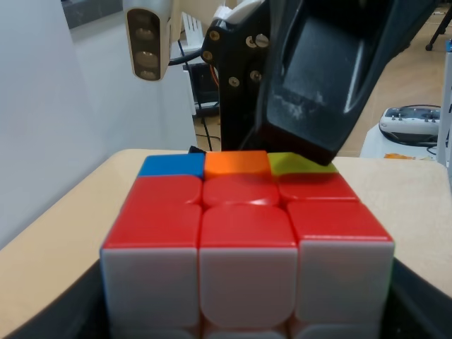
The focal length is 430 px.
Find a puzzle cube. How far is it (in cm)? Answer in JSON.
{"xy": [233, 188], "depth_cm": 10.1}
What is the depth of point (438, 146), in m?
1.007
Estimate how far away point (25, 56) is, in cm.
66.1
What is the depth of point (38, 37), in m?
0.685
